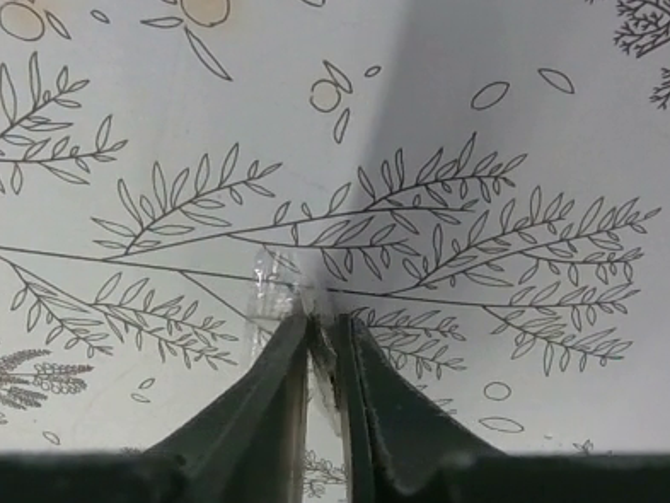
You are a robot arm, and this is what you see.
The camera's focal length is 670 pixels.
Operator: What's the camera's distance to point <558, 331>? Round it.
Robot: Roughly 15 centimetres.
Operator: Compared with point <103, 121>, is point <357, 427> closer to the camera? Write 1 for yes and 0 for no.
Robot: 1
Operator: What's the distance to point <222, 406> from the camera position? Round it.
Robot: Roughly 9 centimetres.
